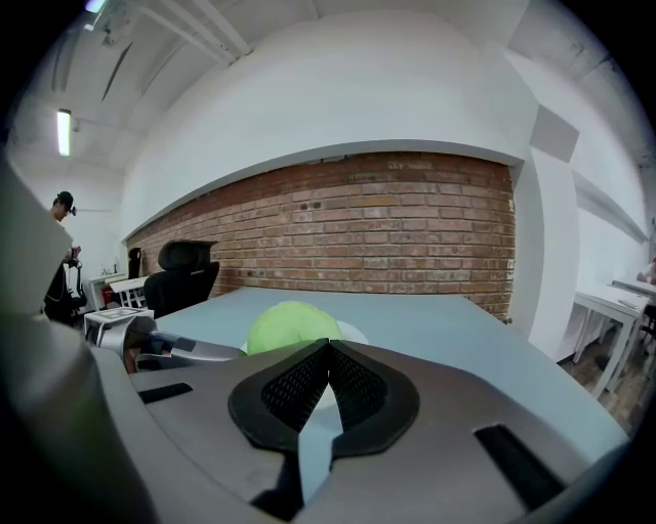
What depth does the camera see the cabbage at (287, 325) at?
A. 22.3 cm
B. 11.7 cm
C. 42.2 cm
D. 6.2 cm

B

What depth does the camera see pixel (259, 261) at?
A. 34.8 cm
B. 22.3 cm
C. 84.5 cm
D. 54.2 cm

C

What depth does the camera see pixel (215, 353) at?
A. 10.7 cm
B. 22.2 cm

A

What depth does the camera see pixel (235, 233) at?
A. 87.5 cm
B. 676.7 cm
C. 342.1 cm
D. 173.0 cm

A

